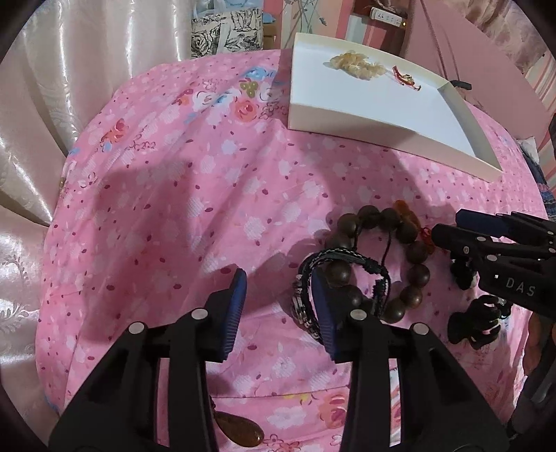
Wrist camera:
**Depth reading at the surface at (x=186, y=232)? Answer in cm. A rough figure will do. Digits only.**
15

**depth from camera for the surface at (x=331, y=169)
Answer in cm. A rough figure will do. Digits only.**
18

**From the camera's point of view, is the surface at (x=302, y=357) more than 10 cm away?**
Yes.

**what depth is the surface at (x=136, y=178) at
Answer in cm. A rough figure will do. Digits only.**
17

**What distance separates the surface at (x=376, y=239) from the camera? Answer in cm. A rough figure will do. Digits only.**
16

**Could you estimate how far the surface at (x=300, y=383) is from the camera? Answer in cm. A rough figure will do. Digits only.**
12

